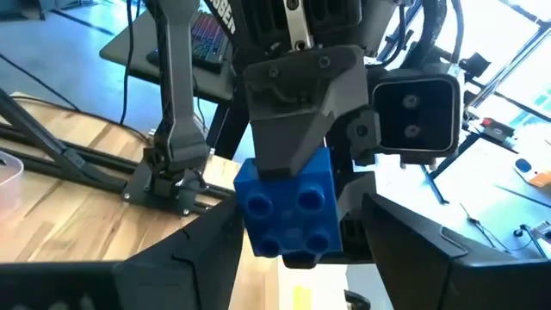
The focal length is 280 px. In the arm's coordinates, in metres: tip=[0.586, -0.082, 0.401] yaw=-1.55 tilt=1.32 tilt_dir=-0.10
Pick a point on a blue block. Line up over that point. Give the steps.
Blue block: pixel (287, 206)
Going straight down, the gripper lands at: (307, 202)
Error right in the image: about -0.011 m
Error up in the image: about -0.010 m
Image right, in the arm's axes = (cos(yaw), sin(yaw)) = (cos(-1.55), sin(-1.55)) = (0.021, -1.000)
Image up, in the arm's axes = (-sin(yaw), cos(yaw)) = (1.000, 0.021)
Move = error right * image right + error up * image up = -0.011 * (0.021, -1.000) + (-0.010) * (1.000, 0.021) = (-0.010, 0.011) m
Goal = tip + move = (0.586, -0.082) + (-0.010, 0.011) = (0.576, -0.071) m
Distance to move = sqrt((-0.010)^2 + 0.011^2) = 0.015 m
Already lined up (within 0.02 m)? 0.015 < 0.02, so yes
